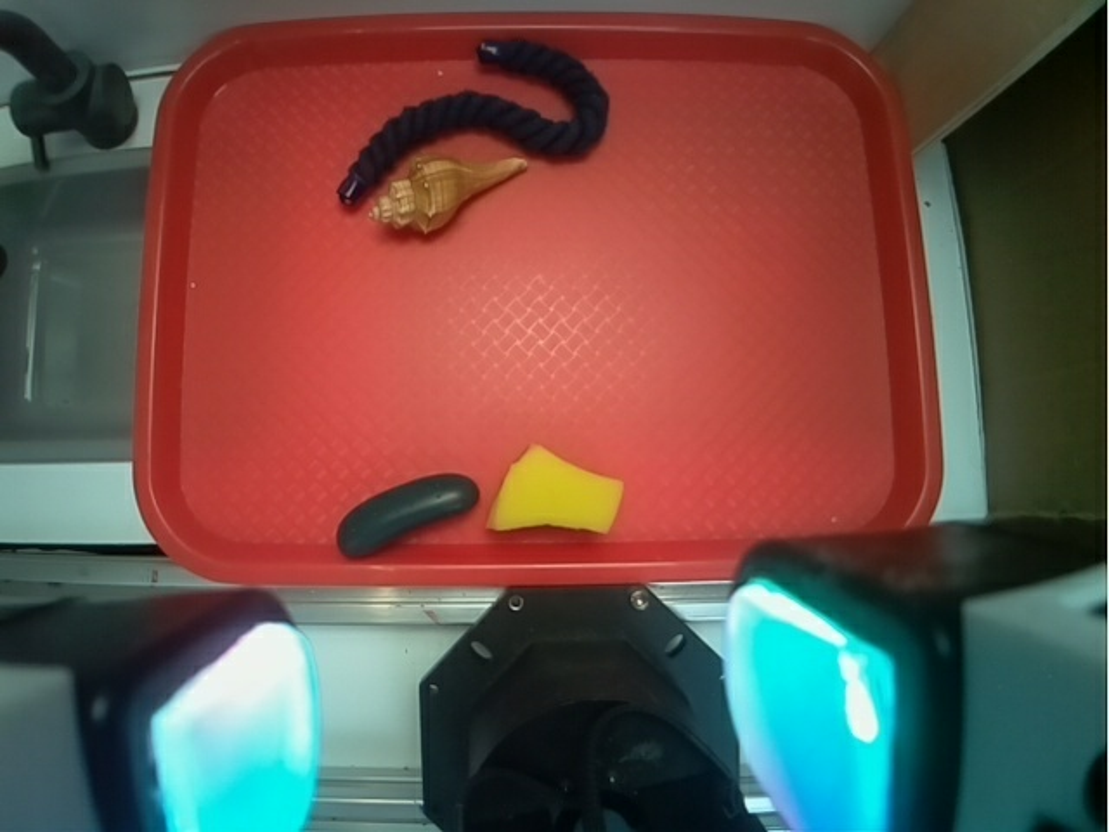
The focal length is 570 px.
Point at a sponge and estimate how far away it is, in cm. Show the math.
Pixel: (544, 489)
Edges: (503, 482), (610, 527)
Size in the image = sqrt((610 - 503)**2 + (527 - 482)**2) = 116 px
Real size ~ 6.2 cm
Depth = focal length * real size / size in the image = 570 * 6.2 / 116 = 30.5 cm
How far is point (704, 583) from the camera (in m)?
0.304
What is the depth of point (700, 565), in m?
0.298
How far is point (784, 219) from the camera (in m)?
0.332
